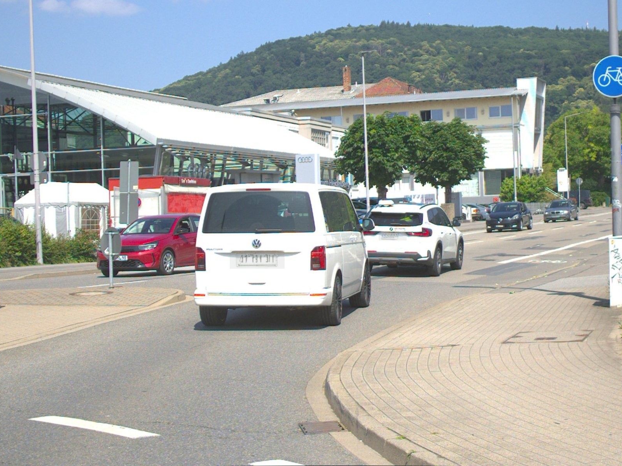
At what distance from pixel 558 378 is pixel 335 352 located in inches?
173

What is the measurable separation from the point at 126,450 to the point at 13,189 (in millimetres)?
60785

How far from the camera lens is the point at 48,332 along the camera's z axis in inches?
715

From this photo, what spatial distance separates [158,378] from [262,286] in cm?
408

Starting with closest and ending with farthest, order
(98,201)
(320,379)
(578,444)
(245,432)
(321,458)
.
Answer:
(578,444)
(321,458)
(245,432)
(320,379)
(98,201)

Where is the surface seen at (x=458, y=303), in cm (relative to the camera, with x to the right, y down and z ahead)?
(241, 115, 2181)

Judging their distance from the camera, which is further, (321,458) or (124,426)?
(124,426)

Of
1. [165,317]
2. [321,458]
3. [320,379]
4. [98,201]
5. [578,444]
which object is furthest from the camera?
[98,201]

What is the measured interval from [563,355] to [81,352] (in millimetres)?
6052

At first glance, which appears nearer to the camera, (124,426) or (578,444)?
(578,444)

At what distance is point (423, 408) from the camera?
10069 millimetres

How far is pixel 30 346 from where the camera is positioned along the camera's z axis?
55.2ft

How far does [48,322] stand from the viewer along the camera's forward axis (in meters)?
19.6

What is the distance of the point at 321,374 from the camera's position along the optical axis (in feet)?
44.5

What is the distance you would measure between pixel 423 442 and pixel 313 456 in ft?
2.39

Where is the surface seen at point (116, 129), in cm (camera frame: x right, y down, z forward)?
(-962, -507, 6604)

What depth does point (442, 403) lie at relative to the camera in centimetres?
1032

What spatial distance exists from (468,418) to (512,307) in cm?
1107

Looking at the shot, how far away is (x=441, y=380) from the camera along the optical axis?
38.3 feet

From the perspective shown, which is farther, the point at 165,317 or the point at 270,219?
the point at 165,317

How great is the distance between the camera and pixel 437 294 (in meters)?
24.2

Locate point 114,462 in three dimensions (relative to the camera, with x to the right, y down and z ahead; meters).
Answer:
(-1.26, 1.47, 8.57)

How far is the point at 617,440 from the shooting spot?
8.28 m
